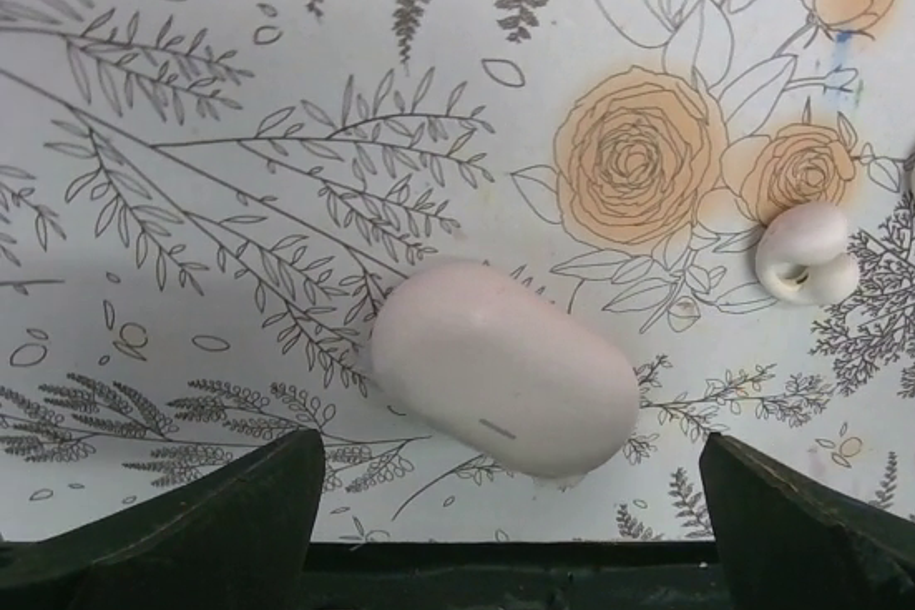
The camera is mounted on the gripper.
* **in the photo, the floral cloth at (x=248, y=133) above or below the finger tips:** above
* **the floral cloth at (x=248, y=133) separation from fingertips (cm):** 8.7
